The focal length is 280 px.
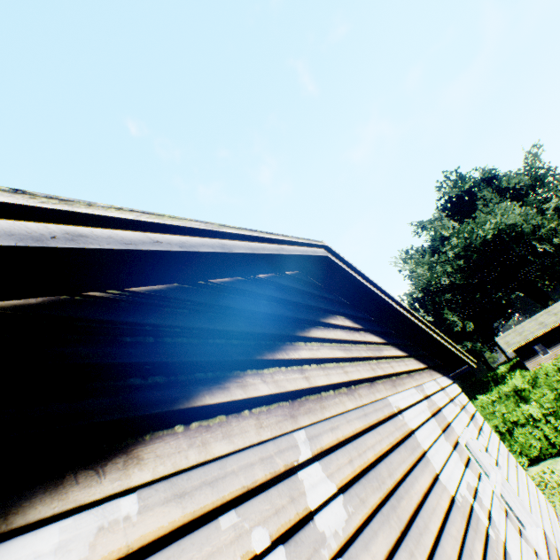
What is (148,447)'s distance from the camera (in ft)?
4.48

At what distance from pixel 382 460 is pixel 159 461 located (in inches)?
86.1

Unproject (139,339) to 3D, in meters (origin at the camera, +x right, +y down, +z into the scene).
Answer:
(-0.85, 0.37, 1.72)

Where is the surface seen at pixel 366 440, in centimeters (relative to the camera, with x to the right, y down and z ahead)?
(82, 154, 270)

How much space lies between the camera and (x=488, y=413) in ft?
89.0

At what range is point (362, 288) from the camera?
4.97 metres

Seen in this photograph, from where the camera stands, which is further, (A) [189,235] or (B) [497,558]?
(B) [497,558]

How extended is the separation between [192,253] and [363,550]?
7.29ft

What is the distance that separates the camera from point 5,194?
1019 millimetres

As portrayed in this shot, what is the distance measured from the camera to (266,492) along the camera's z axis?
1.63m

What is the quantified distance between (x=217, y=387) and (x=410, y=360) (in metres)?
4.97

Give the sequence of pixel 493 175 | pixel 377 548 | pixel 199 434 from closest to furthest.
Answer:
pixel 199 434 → pixel 377 548 → pixel 493 175

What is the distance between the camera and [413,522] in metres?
2.38

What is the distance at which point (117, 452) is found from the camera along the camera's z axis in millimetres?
1264

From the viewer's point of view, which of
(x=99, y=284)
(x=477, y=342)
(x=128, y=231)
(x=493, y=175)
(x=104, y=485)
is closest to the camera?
(x=104, y=485)

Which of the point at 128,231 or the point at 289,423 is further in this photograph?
the point at 289,423

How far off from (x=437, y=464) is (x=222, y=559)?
10.5ft

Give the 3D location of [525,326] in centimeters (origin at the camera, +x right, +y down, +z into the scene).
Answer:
(3481, 663, 4014)

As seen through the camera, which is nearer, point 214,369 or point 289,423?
point 214,369

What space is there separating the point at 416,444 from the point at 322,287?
2.53 metres

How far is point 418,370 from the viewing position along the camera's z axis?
560 centimetres

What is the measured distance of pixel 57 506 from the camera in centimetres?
103

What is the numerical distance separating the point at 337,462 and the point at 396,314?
4.18 metres
